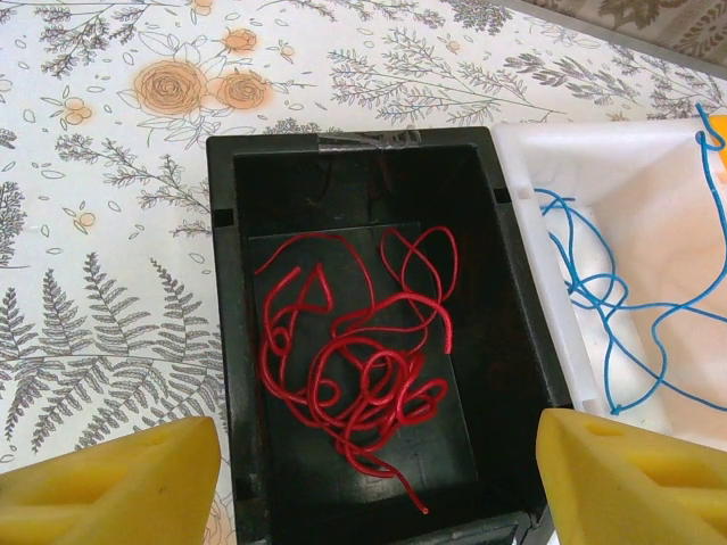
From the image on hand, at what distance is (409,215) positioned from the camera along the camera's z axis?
247 mm

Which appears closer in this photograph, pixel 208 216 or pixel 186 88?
pixel 208 216

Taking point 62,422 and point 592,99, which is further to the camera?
point 592,99

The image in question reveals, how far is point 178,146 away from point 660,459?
0.26m

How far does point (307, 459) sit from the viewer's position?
20.8 cm

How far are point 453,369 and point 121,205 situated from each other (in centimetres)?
19.6

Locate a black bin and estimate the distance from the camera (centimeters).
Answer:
(222, 340), 14.5 centimeters

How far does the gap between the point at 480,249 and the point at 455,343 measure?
0.06m

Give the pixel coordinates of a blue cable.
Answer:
(613,279)

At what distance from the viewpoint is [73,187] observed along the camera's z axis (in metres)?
0.23

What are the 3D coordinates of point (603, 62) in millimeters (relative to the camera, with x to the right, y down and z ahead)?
(186, -163, 337)

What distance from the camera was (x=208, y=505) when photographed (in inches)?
3.56

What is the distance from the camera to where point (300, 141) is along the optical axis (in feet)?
0.57

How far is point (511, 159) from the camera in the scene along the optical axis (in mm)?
190

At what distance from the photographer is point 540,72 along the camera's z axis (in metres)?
0.32

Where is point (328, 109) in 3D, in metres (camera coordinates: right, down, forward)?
(-0.022, -0.102, 0.277)

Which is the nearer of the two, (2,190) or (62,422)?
(62,422)

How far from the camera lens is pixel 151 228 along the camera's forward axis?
9.15 inches

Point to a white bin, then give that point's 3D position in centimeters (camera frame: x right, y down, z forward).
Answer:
(562, 320), at (7.7, 1.8, 17.0)

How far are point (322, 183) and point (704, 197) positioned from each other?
188mm
